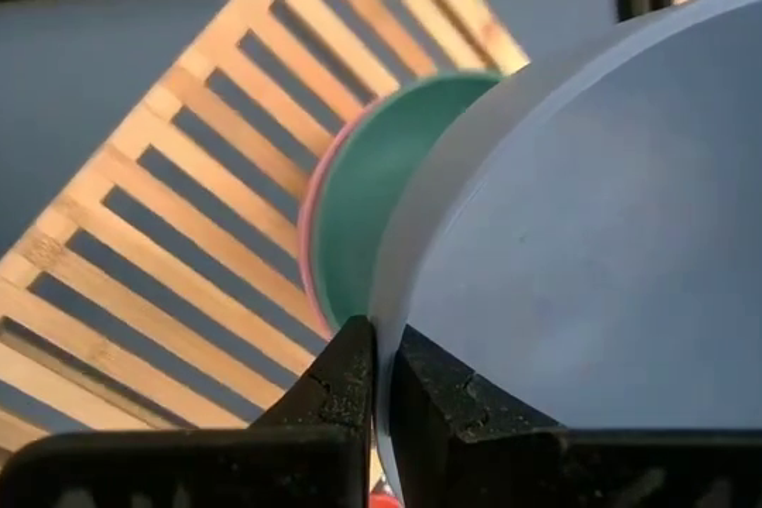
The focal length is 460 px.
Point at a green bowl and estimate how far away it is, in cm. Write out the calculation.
Position in the image: (391, 140)
Edge pixels: (316, 294), (442, 75)
Span in the image = √((442 - 316)² + (294 - 75)²) = 253 px
Real span ≈ 10.3 cm
Distance = focal length · real span / span in the image = 460 · 10.3 / 253 = 18.7 cm
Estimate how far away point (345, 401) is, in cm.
6.5
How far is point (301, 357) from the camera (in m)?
0.27
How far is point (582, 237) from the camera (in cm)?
13.4
